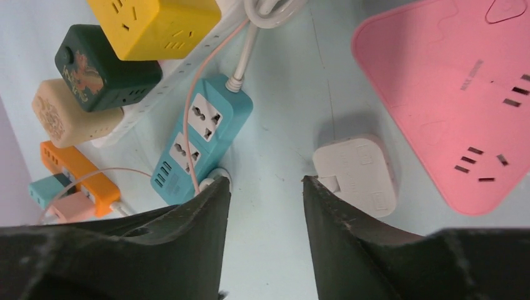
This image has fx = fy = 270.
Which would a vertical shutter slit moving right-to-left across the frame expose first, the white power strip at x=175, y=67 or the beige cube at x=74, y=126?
The white power strip.
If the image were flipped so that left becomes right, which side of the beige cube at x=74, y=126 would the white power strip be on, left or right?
Left.
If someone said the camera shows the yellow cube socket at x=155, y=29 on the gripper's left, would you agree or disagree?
Agree.
